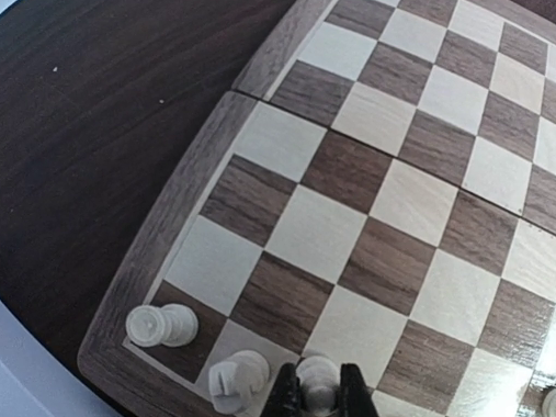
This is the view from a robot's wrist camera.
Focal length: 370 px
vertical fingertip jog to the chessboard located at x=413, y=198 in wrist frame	Up by 1 in.
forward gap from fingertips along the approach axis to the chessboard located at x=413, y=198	3 in.
